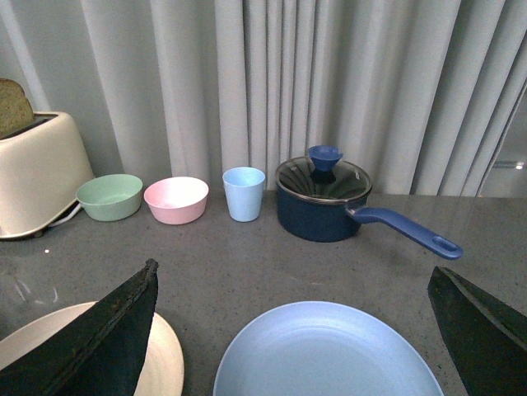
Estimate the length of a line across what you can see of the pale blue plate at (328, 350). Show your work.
Physical span ≈ 20.1 cm
Opposite edges: (227, 348), (413, 348)
Apparent span = 413 - 227 = 186 px
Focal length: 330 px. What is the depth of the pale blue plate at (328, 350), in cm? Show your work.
Distance = focal length × physical span / apparent span = 330 × 20.1 / 186 = 35.7 cm
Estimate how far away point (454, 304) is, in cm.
8.7
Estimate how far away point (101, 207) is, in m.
0.573
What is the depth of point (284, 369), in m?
0.353
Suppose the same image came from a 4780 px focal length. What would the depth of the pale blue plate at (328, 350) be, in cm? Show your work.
Distance = focal length × physical span / apparent span = 4780 × 20.1 / 186 = 516.5 cm
